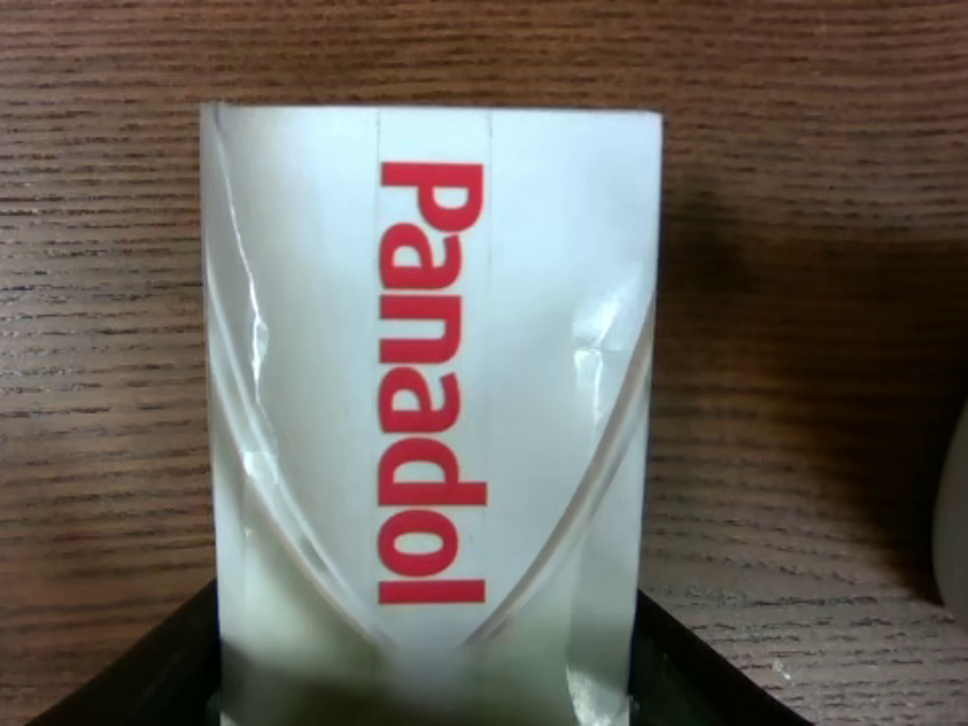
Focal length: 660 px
I'm trying to aim at the white Panadol box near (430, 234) — tell me the sideways and up/down shift.
0.0 inches to the left and 2.2 inches up in the tool frame.
I want to know how far the white Panadol box is from the camera.
That's 2.7 inches.
